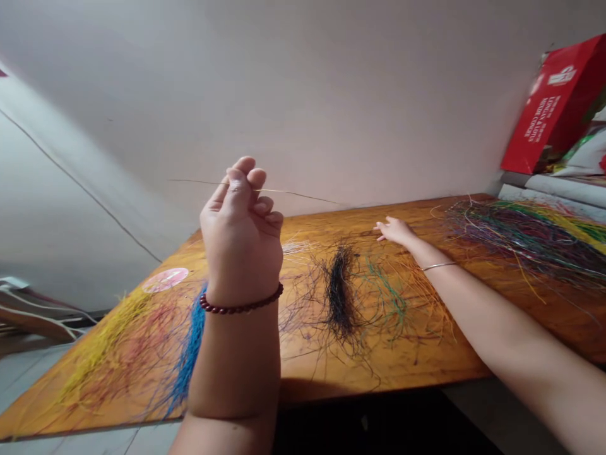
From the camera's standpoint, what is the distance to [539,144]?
0.522 m

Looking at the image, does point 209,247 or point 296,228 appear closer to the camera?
point 209,247

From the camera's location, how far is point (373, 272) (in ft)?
1.495

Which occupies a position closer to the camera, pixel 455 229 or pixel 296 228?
pixel 455 229

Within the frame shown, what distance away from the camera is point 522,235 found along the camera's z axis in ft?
1.222

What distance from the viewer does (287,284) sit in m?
0.480

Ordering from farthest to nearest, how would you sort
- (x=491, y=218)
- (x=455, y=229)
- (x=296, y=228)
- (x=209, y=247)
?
(x=296, y=228) > (x=455, y=229) > (x=491, y=218) > (x=209, y=247)

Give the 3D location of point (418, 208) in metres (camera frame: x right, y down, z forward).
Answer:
(0.444, -0.098, 0.713)

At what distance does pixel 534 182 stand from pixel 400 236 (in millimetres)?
614

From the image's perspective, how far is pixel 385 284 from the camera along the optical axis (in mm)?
413

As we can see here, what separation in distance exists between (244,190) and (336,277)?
1.151 ft

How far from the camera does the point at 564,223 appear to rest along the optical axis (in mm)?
371

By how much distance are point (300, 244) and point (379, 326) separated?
14.13 inches

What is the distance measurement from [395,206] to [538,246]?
0.465 m

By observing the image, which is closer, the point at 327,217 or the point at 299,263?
the point at 299,263

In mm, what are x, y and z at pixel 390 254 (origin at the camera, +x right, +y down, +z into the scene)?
(231, 96, 498)

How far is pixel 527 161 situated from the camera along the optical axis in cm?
56.6

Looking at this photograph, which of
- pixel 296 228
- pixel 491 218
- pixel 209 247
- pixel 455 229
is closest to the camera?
pixel 209 247

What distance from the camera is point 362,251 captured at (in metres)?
0.536

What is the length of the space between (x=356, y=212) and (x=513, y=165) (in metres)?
0.602

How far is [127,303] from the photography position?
52.4 centimetres

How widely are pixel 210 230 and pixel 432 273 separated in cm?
35.1

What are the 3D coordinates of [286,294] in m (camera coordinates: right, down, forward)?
(-0.034, 0.198, 0.450)
